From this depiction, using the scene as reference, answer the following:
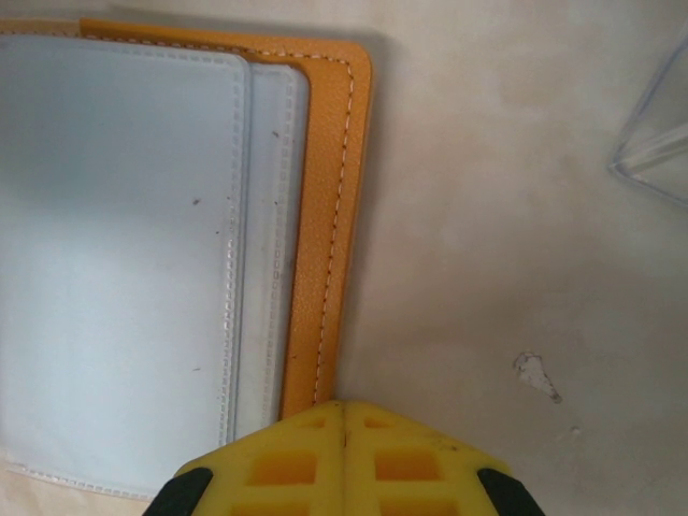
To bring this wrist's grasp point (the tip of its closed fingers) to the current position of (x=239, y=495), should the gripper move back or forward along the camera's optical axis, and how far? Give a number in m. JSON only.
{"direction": "back", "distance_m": 0.035}

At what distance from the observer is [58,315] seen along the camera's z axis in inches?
3.39

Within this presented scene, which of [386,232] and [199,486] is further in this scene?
[386,232]

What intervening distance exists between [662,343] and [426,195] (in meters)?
0.05

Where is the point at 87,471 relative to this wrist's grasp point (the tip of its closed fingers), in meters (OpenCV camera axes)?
(-0.058, 0.011, 0.000)

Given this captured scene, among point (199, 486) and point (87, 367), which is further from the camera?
point (87, 367)

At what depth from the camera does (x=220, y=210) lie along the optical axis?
7.7cm

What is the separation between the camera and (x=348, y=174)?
77mm

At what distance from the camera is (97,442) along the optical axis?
91mm

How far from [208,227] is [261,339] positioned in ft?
0.08

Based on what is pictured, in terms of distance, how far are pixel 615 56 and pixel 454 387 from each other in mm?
67

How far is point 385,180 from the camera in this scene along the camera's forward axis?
82mm

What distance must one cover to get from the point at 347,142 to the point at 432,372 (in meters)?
0.05

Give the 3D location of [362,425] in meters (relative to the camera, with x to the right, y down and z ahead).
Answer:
(0.003, 0.030, 0.078)

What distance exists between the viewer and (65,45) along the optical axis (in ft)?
0.24

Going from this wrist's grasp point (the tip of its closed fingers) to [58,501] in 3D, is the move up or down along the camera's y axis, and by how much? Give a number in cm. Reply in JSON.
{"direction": "down", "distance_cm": 2.8}

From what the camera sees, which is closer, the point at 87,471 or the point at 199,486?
the point at 199,486

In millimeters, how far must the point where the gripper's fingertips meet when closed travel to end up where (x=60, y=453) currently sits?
64

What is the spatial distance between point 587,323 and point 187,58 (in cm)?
8.7

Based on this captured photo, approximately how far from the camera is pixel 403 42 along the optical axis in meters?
0.08

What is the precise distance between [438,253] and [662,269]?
40mm

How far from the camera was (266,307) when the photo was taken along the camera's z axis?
0.08 metres

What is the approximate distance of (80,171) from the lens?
7.9 cm

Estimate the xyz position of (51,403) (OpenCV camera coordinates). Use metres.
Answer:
(-0.064, 0.031, 0.091)

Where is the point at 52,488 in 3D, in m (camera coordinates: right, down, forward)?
(-0.077, 0.060, 0.111)
